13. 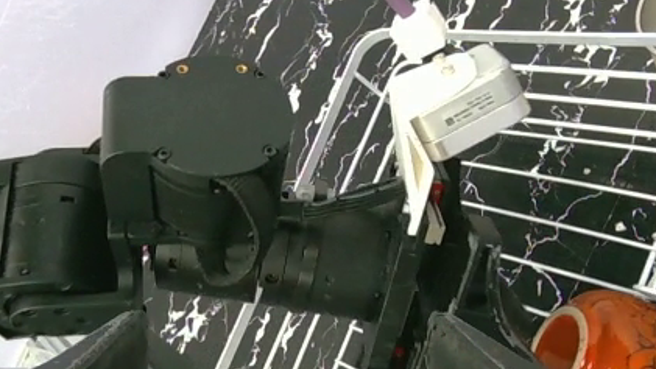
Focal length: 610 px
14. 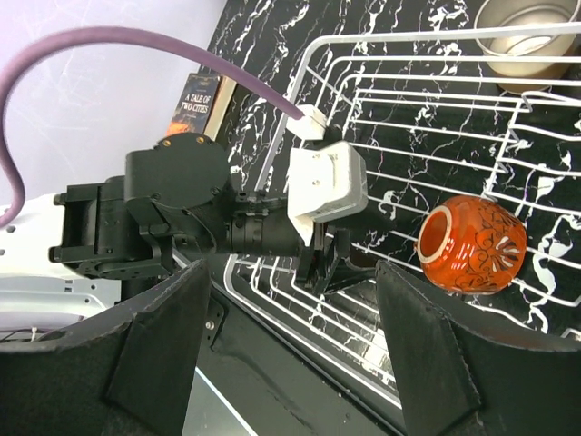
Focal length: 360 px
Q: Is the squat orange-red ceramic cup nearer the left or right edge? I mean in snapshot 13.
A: right
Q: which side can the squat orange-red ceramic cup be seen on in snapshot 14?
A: right
